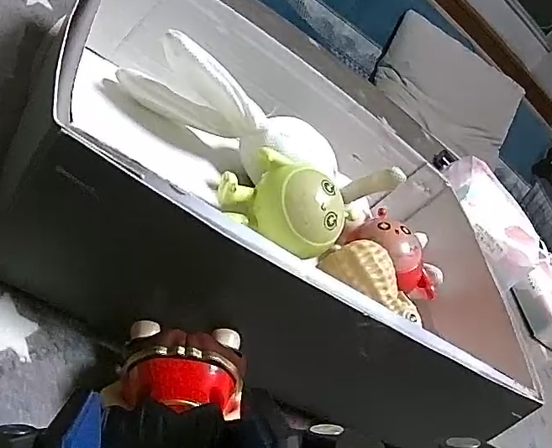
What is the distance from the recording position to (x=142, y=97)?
327 mm

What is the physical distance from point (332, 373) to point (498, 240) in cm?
39.1

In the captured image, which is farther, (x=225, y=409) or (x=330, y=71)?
(x=330, y=71)

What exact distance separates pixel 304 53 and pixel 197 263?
1.622 ft

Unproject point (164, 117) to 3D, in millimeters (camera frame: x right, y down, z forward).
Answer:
(-62, -61, 345)

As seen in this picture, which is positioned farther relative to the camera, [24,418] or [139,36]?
[139,36]

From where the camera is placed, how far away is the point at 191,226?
18.9cm

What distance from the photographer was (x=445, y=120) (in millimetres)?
2154

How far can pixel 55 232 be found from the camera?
18.8 cm

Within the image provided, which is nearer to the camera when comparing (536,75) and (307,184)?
(307,184)

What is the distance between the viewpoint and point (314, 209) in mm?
303

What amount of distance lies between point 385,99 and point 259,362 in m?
0.59

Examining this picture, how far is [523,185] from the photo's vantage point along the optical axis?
8.276ft

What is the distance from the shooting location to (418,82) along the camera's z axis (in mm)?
2109

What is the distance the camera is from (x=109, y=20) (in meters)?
0.33

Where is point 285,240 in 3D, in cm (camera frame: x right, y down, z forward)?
(0.5, 0.8, 30.6)

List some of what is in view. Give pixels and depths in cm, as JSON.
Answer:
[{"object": "green round toy", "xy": [295, 202], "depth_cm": 30.2}, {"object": "pink-white packet", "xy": [528, 243], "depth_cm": 59.6}, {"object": "box", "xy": [169, 269], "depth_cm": 20.1}, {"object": "white rabbit", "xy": [251, 126], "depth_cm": 33.1}]

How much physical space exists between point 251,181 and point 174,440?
9.02 inches
